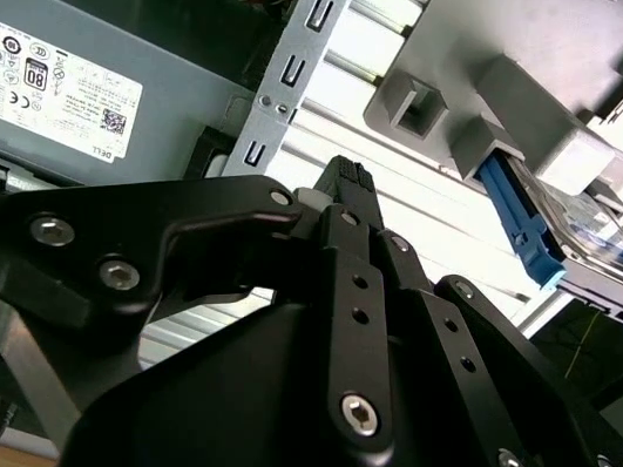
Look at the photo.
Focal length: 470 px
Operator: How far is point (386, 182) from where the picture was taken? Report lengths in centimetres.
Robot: Somewhere near 39.2 centimetres.
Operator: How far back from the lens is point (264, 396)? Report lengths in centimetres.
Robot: About 7.0 centimetres from the camera.
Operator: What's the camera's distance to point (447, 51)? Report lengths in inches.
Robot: Its depth is about 12.7 inches.
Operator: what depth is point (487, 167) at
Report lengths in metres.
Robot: Estimated at 0.326 metres.
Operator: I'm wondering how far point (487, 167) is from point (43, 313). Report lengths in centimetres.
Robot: My estimate is 31.0 centimetres.
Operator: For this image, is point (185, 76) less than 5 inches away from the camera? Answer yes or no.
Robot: no
